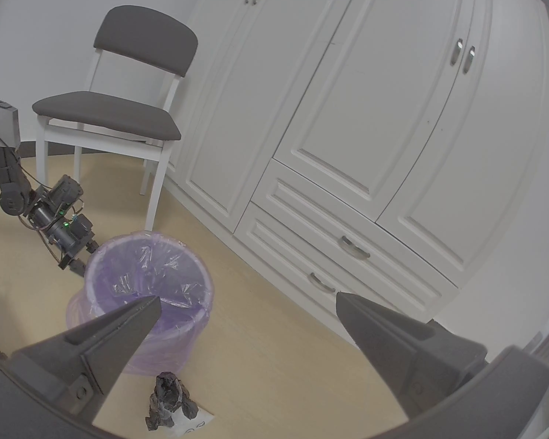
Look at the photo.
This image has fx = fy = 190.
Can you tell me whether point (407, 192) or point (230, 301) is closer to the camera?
point (407, 192)
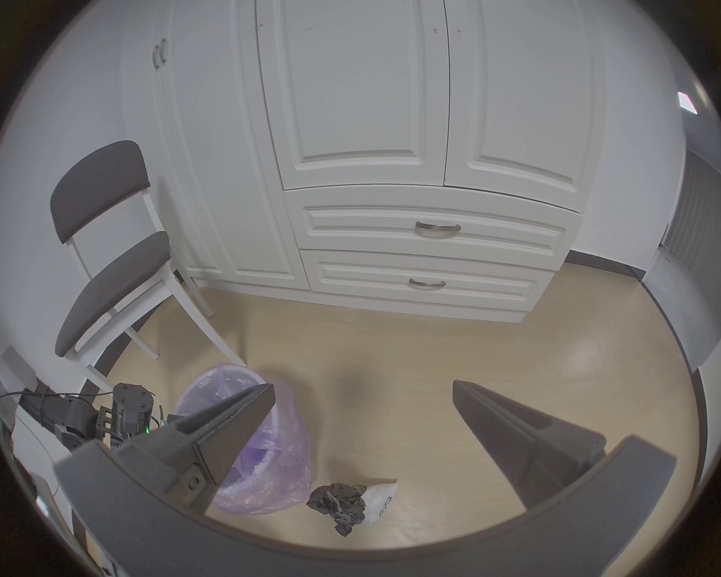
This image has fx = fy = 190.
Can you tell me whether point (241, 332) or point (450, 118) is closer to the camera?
point (450, 118)
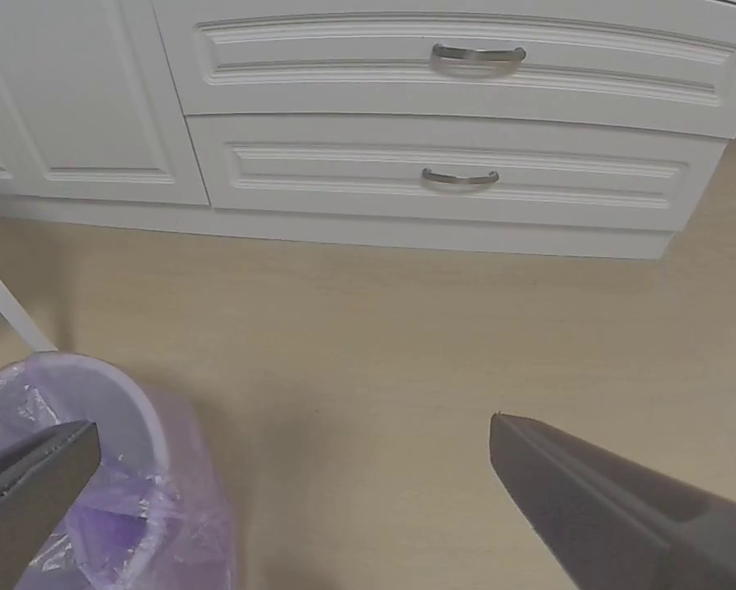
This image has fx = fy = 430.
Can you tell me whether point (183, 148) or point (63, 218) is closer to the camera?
point (183, 148)
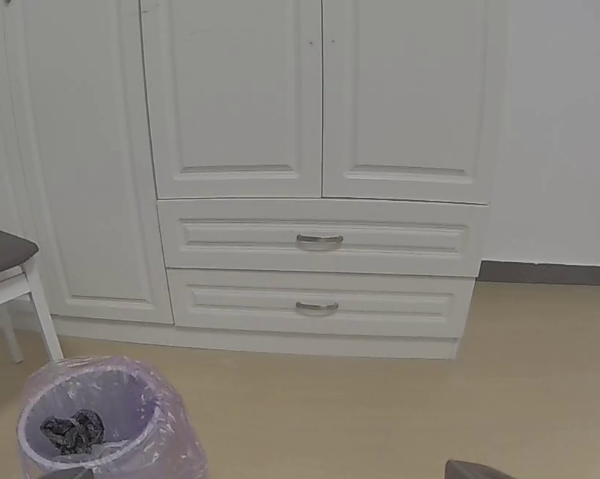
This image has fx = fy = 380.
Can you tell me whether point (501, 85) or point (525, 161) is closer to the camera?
point (501, 85)
